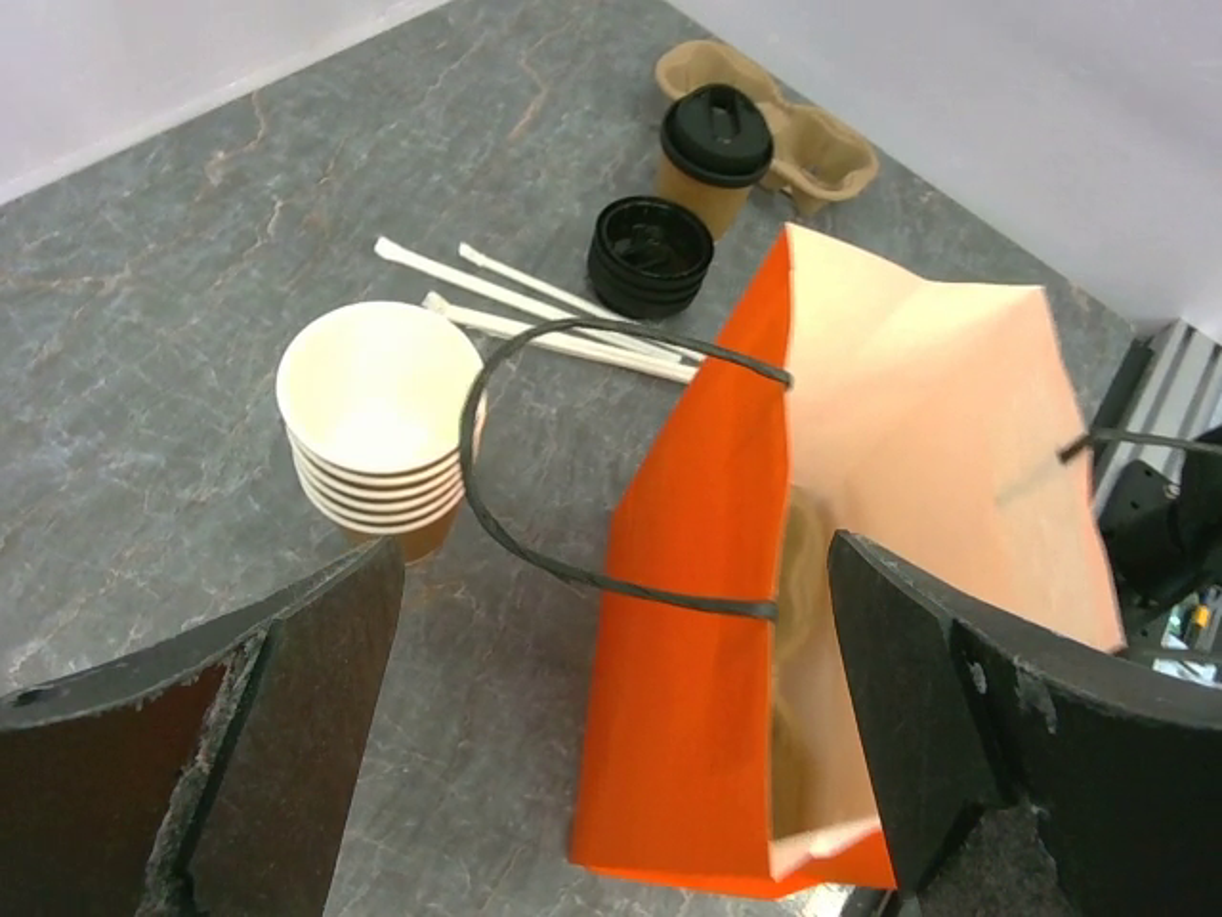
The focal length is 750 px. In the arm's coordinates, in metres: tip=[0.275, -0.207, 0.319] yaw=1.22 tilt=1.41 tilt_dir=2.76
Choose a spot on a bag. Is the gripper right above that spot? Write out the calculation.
Bag: at (919, 430)
Going straight down, the gripper lands at: (520, 772)
Offset right in the picture ≈ 0.163 m
Offset up in the picture ≈ 0.127 m
Picture right, in the arm's axes = (cos(yaw), sin(yaw)) = (cos(1.22), sin(1.22)) = (0.344, 0.939)
Picture up, in the arm's axes = (-sin(yaw), cos(yaw)) = (-0.939, 0.344)
Move = offset right * picture right + offset up * picture up = 0.163 * (0.344, 0.939) + 0.127 * (-0.939, 0.344) = (-0.063, 0.197) m
Target = tip + move = (0.275, -0.207) + (-0.063, 0.197) = (0.212, -0.010) m
Distance to move = sqrt((-0.063)^2 + 0.197^2) = 0.207 m
Lined up (within 0.02 m)? 0.207 >= 0.02, so no
